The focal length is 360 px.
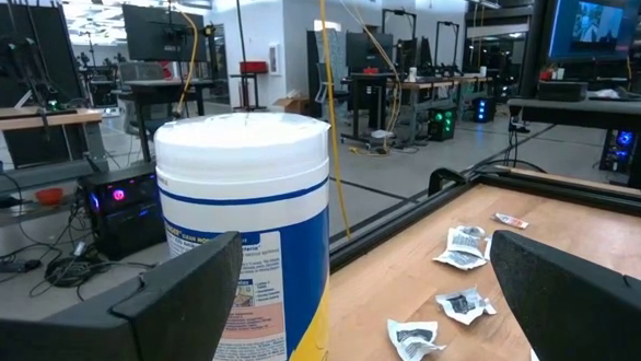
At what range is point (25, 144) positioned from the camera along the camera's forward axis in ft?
7.005

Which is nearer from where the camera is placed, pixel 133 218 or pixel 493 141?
pixel 133 218

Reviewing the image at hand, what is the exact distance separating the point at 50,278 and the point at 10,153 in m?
0.876

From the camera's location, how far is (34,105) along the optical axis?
89.42 inches

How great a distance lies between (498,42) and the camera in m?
5.325

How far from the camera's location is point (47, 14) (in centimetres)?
253.2

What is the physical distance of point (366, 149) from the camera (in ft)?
14.825

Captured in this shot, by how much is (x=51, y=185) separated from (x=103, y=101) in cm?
229.7

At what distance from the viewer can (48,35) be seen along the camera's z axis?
252.1 centimetres

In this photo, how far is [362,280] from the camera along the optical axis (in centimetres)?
41.9

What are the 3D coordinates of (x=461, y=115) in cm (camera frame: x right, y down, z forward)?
(233.3, -108.0, 579.1)

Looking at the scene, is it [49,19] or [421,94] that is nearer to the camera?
[49,19]

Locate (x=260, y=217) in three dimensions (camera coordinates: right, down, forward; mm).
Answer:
(-31, 19, 186)

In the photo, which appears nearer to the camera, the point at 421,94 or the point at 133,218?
the point at 133,218

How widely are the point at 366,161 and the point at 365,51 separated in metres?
1.362

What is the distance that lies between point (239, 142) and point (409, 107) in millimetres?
4811

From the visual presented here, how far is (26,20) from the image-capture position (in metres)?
2.432

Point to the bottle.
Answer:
(247,237)
